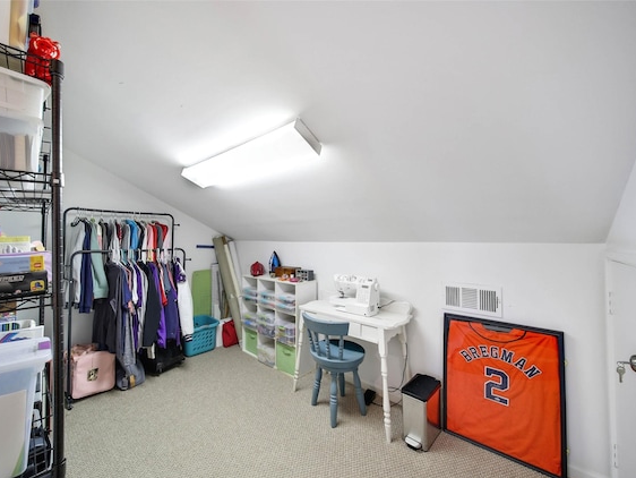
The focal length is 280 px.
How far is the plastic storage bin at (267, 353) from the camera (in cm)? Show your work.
Endpoints: (259, 337), (273, 367)
Actual size ≈ 39.7 cm
Size in the image = √((273 - 259)² + (367 - 337)²) = 33 px
Depth = focal length × actual size / size in the image = 280 × 39.7 / 33 = 336.8 cm
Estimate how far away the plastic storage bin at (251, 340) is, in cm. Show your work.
Endpoints: (245, 326), (256, 358)
Actual size ≈ 43.3 cm
Size in the image = √((256 - 245)² + (358 - 326)²) = 34 px
Depth = focal length × actual size / size in the image = 280 × 43.3 / 34 = 356.6 cm
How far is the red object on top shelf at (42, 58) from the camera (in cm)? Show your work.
Endpoints: (48, 37), (34, 77)
Actual size ≈ 11.8 cm
Size in the image = √((48 - 34)² + (77 - 37)²) = 42 px
Depth = focal length × actual size / size in the image = 280 × 11.8 / 42 = 78.7 cm
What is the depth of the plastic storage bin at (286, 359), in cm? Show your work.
Endpoints: (286, 344), (285, 372)
Actual size ≈ 30.9 cm
Size in the image = √((286 - 285)² + (372 - 344)²) = 28 px
Depth = focal length × actual size / size in the image = 280 × 30.9 / 28 = 309.0 cm
